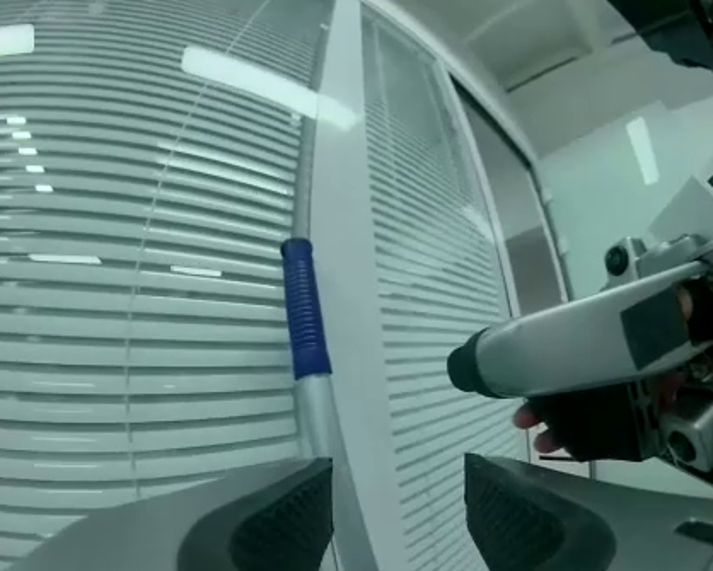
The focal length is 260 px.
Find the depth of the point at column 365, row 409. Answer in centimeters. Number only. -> 26.8
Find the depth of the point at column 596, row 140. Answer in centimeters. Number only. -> 109.3
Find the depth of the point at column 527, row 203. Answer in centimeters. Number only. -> 148.2
